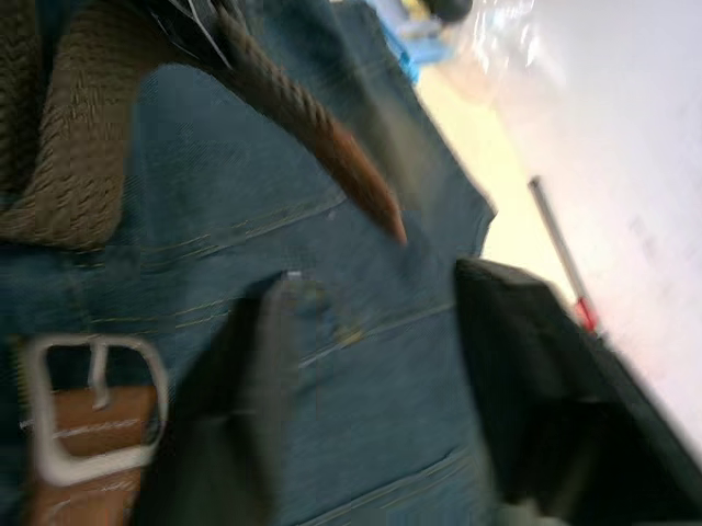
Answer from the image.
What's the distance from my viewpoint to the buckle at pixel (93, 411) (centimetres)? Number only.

14.0

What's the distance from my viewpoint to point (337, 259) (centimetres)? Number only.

25.3

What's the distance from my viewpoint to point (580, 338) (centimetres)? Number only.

6.5

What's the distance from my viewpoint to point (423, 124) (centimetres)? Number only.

42.0

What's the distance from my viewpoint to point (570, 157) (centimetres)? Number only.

59.5

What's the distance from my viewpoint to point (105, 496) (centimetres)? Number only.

13.4

